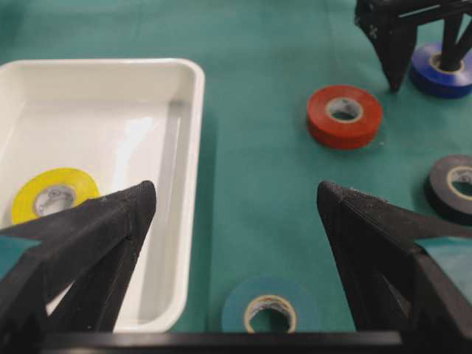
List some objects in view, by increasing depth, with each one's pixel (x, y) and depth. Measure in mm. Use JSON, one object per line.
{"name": "blue tape roll", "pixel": [254, 295], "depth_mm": 365}
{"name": "black tape roll", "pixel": [448, 185], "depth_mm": 418}
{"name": "yellow tape roll", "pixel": [55, 190], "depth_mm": 427}
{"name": "red tape roll", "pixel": [345, 117], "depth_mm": 496}
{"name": "white plastic tray", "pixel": [124, 123], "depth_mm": 502}
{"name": "blue tape roll", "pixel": [429, 80], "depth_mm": 510}

